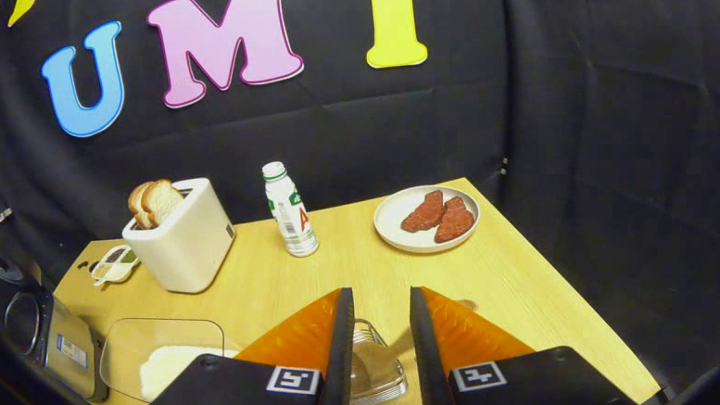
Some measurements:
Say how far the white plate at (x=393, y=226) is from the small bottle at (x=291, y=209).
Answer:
Roughly 20.3 cm.
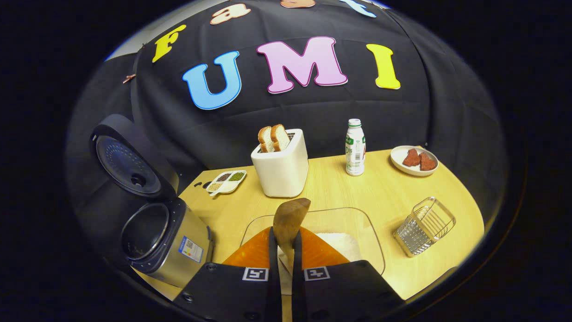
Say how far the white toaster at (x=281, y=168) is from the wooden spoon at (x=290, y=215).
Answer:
Roughly 27.4 cm.
